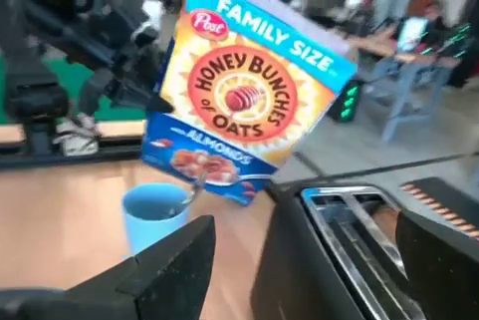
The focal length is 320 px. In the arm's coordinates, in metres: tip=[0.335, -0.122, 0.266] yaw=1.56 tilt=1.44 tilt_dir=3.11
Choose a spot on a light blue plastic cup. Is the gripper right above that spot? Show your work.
Light blue plastic cup: pixel (148, 200)
Going straight down, the gripper lands: below the picture
Error right in the picture ≈ -0.136 m
Error up in the picture ≈ 0.256 m
Picture right, in the arm's axes = (cos(yaw), sin(yaw)) = (cos(1.56), sin(1.56)) = (0.011, 1.000)
Picture up, in the arm's axes = (-sin(yaw), cos(yaw)) = (-1.000, 0.011)
Move = error right × picture right + error up × picture up = -0.136 × (0.011, 1.000) + 0.256 × (-1.000, 0.011) = (-0.257, -0.133) m
Goal = tip + move = (0.335, -0.122) + (-0.257, -0.133) = (0.078, -0.255) m
Distance to move = √((-0.257)² + (-0.133)²) = 0.289 m
Lined up (within 0.02 m)? 0.289 ≥ 0.02, so no
